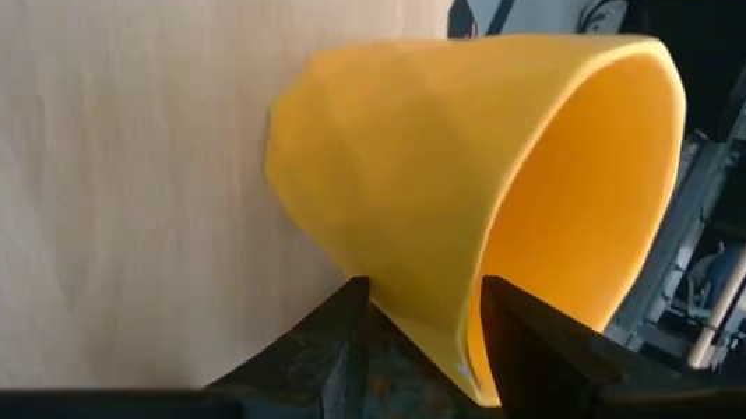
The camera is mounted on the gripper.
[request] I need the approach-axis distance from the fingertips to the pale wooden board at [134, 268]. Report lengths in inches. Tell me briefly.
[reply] 1.1 inches forward.
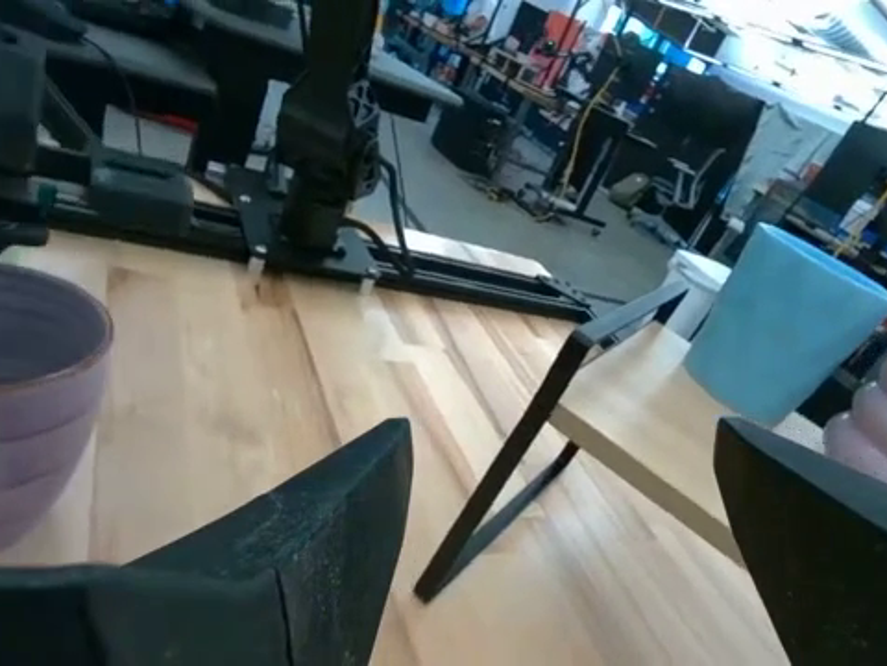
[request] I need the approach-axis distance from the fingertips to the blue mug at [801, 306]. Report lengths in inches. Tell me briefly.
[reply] 8.4 inches forward.
